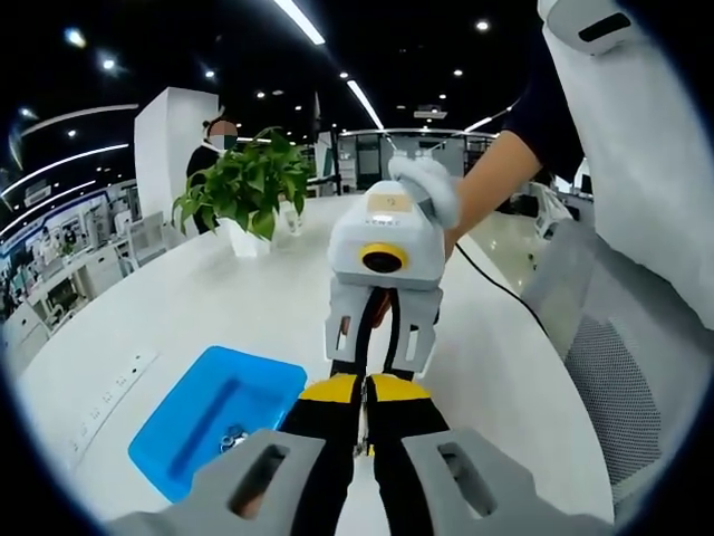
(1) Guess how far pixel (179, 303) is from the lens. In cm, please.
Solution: About 38.9 centimeters.
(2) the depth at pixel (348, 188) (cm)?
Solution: 539.6 centimeters or so.
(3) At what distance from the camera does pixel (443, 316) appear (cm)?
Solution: Its depth is about 32.5 centimeters.
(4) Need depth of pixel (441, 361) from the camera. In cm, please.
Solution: 24.6 centimeters, roughly.
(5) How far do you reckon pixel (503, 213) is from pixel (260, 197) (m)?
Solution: roughly 5.564 meters
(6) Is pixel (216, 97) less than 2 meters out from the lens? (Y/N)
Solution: N
